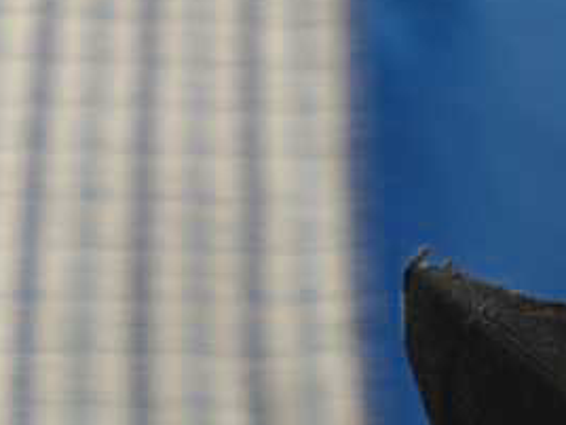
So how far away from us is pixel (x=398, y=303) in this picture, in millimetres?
~330mm.
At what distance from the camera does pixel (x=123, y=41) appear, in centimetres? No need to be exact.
~35cm.
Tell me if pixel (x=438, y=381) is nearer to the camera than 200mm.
Yep.
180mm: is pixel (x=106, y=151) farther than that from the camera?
Yep.
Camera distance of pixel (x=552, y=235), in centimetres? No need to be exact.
~35cm.
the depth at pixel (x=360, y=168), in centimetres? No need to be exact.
~35cm.
